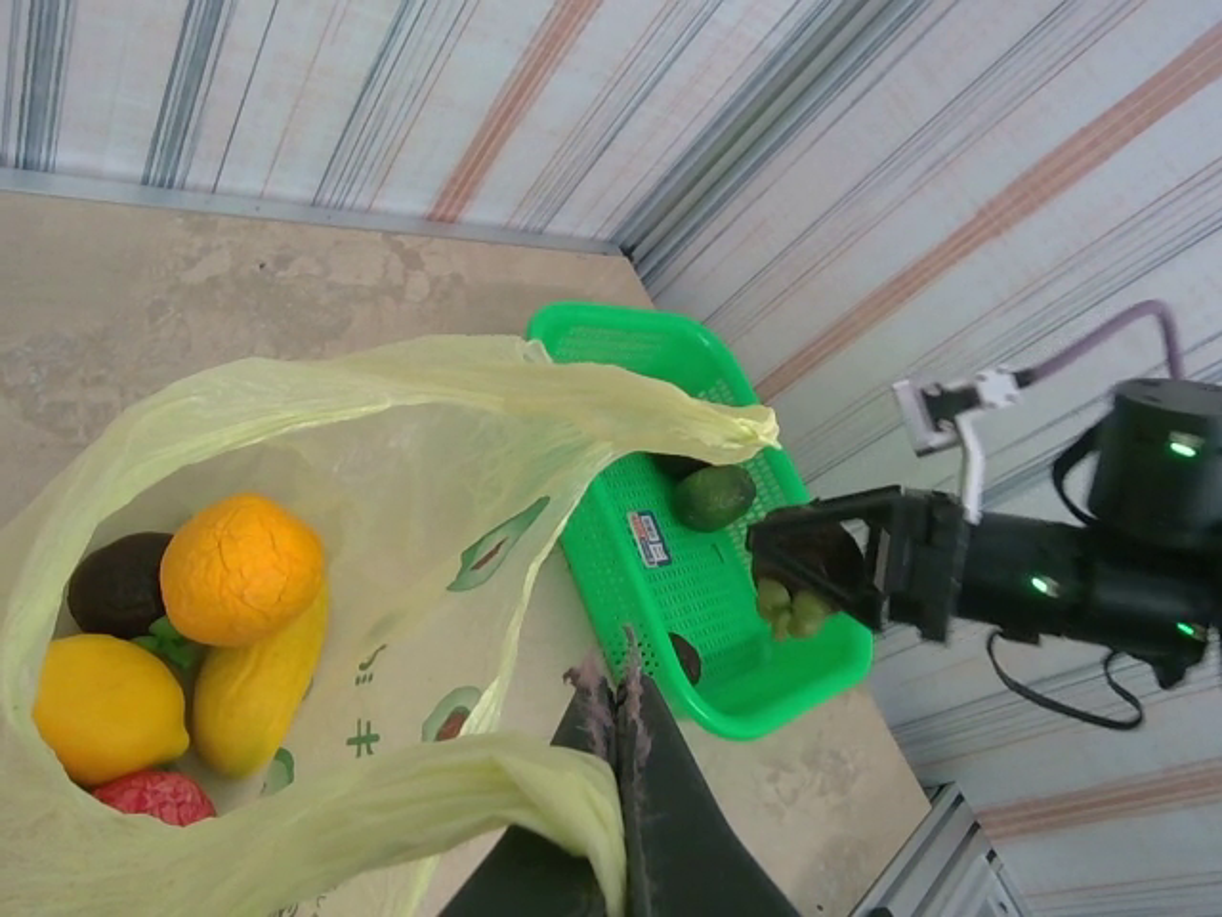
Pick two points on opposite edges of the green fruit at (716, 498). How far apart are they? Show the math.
Real size ≈ 7.5 cm
Edge pixels: (674, 502), (754, 495)
Apparent size = √((754 - 674)² + (502 - 495)²) = 80 px
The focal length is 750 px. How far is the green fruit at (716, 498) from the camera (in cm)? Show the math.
Distance = focal length × real size / apparent size = 750 × 7.5 / 80 = 70.3 cm
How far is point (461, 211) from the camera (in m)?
0.78
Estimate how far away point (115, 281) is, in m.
0.50
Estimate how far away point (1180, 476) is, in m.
0.31
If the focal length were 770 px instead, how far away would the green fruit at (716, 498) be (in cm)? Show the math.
Distance = focal length × real size / apparent size = 770 × 7.5 / 80 = 72.2 cm
